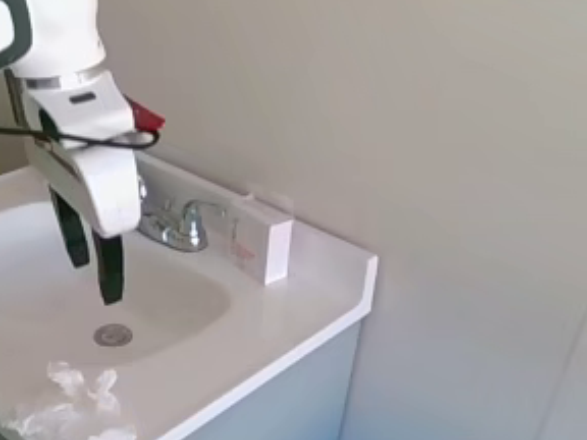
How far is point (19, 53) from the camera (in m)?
0.61
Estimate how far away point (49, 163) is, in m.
0.75
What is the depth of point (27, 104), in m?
0.66
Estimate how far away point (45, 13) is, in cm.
61.9
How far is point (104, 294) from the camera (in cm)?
76.2
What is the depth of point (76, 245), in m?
0.82
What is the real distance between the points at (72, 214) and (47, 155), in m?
0.07
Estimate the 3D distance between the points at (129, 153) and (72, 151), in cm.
4.6
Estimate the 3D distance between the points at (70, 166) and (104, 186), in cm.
6.4
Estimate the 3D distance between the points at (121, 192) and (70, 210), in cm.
15.5
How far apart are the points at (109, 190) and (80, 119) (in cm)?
6.0
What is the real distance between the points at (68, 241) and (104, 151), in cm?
18.7
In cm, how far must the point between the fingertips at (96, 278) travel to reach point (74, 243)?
4.7
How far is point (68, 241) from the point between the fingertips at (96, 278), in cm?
5.0
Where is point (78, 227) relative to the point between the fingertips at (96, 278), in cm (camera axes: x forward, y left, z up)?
0.8, 2.0, 5.3
